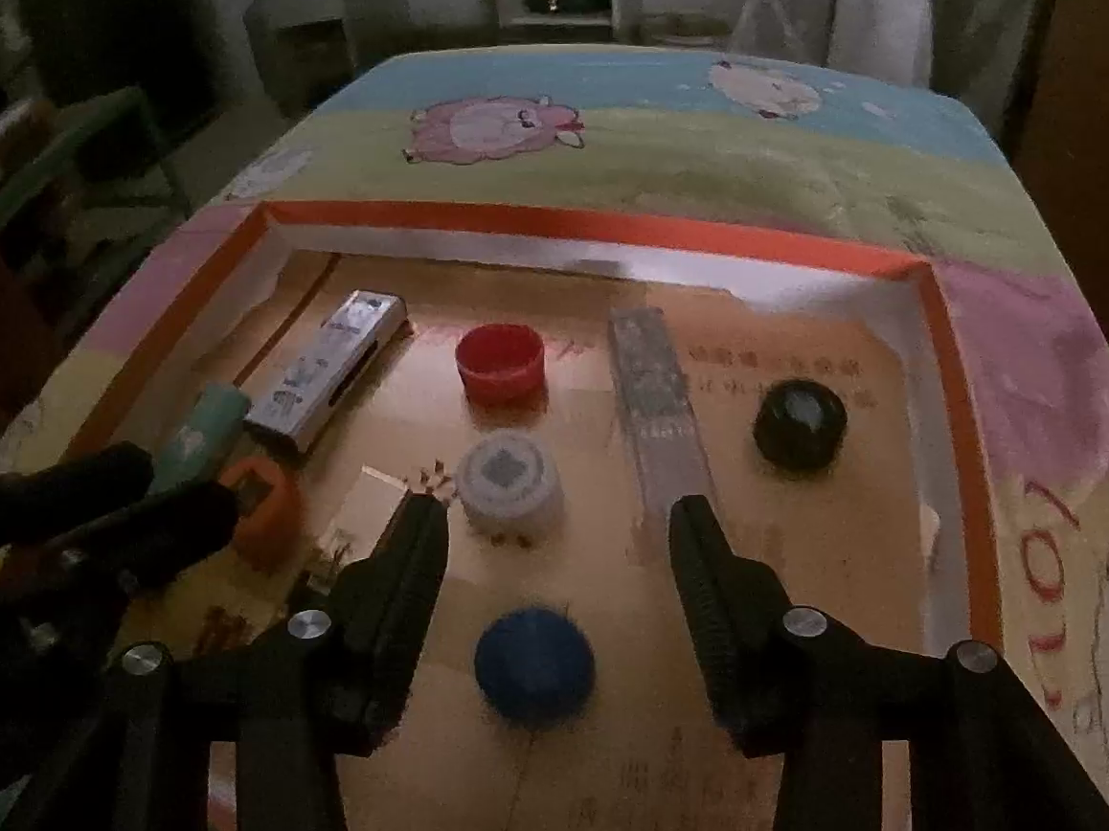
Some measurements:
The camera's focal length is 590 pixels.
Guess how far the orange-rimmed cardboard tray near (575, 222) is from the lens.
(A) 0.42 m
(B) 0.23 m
B
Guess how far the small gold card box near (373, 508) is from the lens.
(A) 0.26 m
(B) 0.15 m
B
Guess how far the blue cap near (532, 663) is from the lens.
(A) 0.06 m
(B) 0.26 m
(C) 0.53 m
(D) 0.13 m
D
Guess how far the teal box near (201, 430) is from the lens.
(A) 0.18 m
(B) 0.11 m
A
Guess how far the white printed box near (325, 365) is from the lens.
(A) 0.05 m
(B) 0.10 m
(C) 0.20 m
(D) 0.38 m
C
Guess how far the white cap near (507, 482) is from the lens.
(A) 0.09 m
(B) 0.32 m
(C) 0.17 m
C
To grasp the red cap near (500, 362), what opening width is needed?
0.03 m
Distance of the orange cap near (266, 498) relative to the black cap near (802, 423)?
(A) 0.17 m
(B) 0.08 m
A
